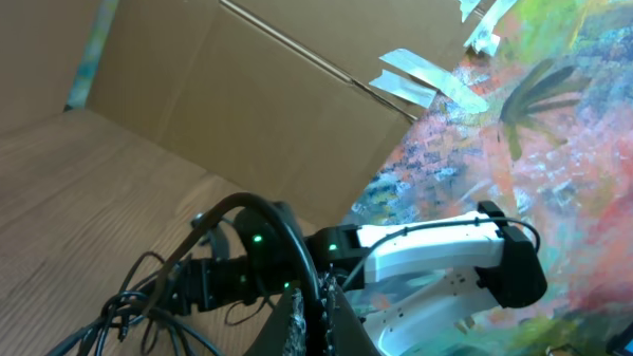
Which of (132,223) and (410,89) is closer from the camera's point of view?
(132,223)

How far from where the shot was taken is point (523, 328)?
1.323 m

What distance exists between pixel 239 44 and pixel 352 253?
66.4cm

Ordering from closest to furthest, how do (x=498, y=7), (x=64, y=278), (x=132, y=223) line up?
(x=64, y=278), (x=132, y=223), (x=498, y=7)

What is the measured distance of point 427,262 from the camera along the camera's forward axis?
442 mm

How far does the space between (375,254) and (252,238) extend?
0.503 ft

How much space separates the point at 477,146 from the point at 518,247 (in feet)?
2.123

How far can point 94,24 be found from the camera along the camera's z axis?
827 millimetres

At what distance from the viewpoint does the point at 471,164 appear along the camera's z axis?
1031 millimetres

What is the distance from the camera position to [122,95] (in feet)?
3.037

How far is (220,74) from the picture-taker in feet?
2.958

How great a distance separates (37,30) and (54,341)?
578mm

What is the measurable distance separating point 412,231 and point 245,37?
2.174ft

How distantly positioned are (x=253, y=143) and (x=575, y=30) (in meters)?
0.895

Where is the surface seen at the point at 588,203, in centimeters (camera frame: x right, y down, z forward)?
(87.5, 8.1, 108.6)

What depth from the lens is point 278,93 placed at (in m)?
0.922

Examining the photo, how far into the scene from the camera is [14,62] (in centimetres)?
65.0

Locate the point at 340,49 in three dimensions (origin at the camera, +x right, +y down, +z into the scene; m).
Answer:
(0.062, -0.329, 0.874)

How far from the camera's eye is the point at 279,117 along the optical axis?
0.951 m

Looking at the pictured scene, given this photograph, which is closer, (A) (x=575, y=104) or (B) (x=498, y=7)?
(B) (x=498, y=7)

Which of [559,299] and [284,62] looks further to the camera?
[559,299]

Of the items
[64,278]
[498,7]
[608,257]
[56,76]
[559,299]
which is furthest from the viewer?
[559,299]

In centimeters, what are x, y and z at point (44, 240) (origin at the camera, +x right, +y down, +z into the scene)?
(-45.0, 10.3, 56.8)
